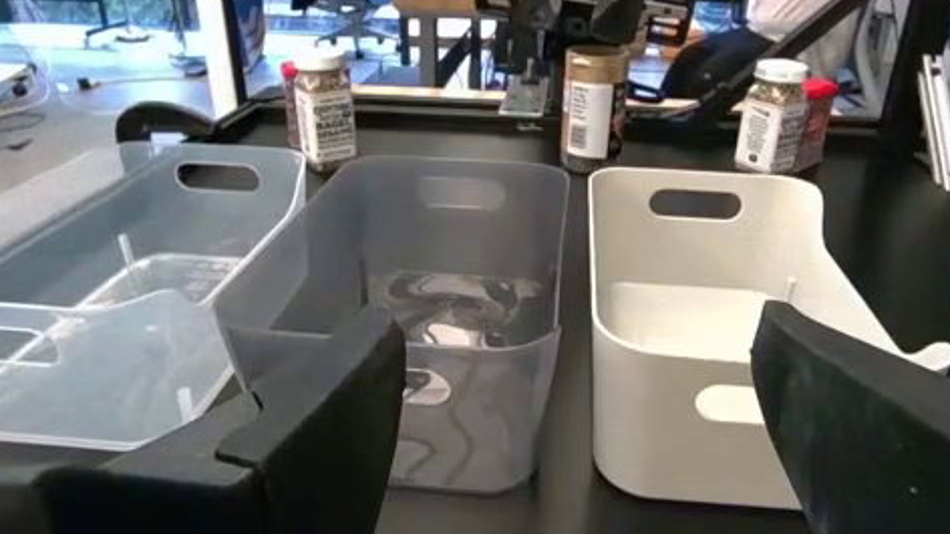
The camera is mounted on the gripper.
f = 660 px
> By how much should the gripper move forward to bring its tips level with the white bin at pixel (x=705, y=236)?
Roughly 315 millimeters
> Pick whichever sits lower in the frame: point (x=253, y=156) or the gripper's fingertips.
The gripper's fingertips
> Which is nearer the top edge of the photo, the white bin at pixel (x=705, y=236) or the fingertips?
The white bin at pixel (x=705, y=236)
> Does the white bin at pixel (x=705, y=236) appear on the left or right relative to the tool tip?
Right
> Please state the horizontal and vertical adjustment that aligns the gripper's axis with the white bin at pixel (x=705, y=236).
Right by 116 millimeters, down by 99 millimeters
